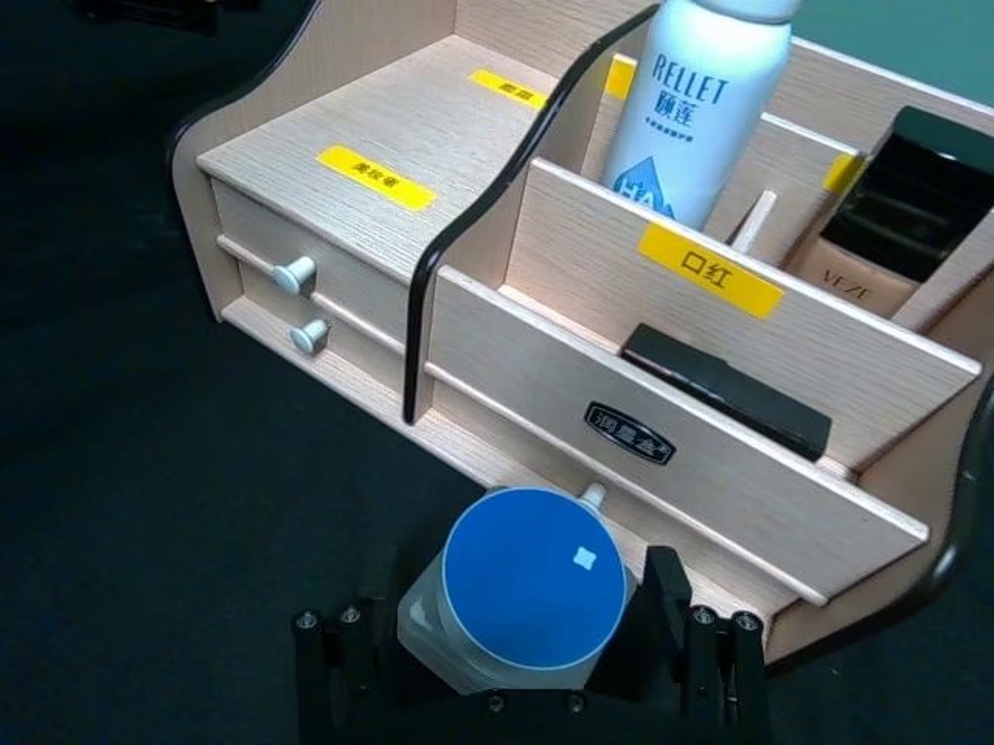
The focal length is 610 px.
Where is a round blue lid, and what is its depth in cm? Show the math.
Location: (531, 579)
Edge pixels: (443, 578), (623, 578)
Size in pixels = 623 - 443 = 180 px
Physical size ≈ 5.2 cm
Depth = focal length × physical size / size in pixels = 610 × 5.2 / 180 = 17.6 cm
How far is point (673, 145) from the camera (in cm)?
19.7
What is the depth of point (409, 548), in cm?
23.0
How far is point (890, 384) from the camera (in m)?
0.197
